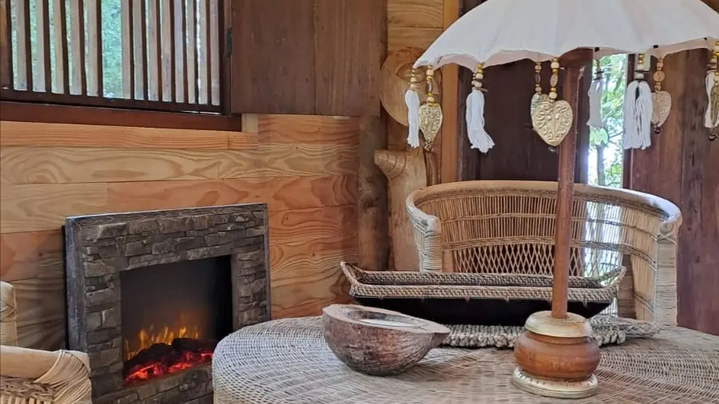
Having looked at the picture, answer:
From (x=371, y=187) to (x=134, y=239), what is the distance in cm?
113

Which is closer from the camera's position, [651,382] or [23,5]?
[651,382]

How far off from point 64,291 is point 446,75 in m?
1.67

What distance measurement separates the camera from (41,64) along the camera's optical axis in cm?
147

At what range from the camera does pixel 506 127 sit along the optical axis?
2684 mm

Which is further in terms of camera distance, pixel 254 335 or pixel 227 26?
pixel 227 26

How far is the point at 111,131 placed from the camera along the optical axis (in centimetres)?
165

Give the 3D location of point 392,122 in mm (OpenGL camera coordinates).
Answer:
(134, 322, -2576)

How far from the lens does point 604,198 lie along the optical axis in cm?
216

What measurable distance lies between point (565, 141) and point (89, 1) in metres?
1.23

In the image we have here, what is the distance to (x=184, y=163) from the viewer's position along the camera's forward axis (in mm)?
1886

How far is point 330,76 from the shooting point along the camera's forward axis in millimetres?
2230

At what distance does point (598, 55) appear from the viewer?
117 centimetres

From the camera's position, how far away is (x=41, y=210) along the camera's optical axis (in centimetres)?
144

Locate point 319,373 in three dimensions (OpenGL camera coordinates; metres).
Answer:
(-0.06, -0.28, -1.04)

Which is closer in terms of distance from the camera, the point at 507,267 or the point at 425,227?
the point at 425,227

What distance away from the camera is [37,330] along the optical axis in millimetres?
1478

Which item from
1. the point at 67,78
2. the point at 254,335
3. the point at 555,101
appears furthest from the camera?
the point at 67,78

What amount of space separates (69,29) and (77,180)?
1.21 ft

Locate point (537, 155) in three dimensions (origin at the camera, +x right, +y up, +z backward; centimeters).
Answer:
(75, 20, -270)

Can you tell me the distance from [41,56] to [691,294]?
237 cm

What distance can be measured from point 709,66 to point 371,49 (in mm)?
1468

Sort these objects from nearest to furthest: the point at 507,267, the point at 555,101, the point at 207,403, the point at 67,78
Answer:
the point at 555,101 → the point at 67,78 → the point at 207,403 → the point at 507,267
